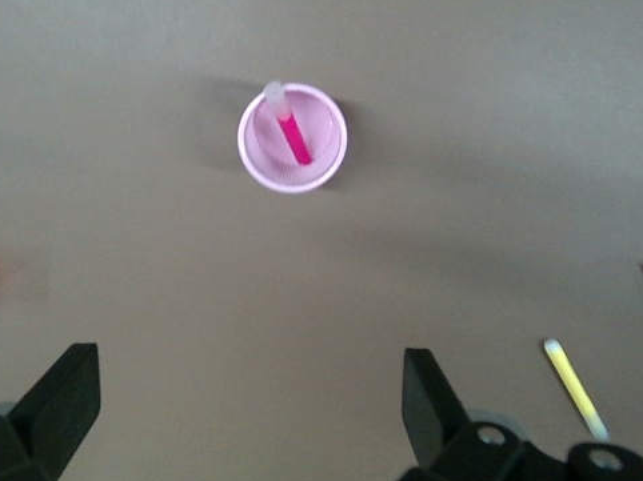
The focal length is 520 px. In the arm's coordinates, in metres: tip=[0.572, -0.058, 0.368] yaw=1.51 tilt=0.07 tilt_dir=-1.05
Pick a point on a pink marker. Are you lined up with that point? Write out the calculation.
Pink marker: at (275, 93)
Spot straight below the gripper: (296, 195)
Offset right in the picture ≈ -0.011 m
Offset up in the picture ≈ 0.100 m
Picture right, in the arm's axes = (cos(yaw), sin(yaw)) = (cos(1.51), sin(1.51)) = (0.061, 0.998)
Picture up, in the arm's axes = (-sin(yaw), cos(yaw)) = (-0.998, 0.061)
Move = offset right * picture right + offset up * picture up = -0.011 * (0.061, 0.998) + 0.100 * (-0.998, 0.061) = (-0.100, -0.005) m
New position = tip + move = (0.572, -0.058) + (-0.100, -0.005) = (0.472, -0.063) m
Distance to move = sqrt((-0.100)^2 + (-0.005)^2) = 0.100 m
Lined up (within 0.02 m)? 0.100 >= 0.02, so no
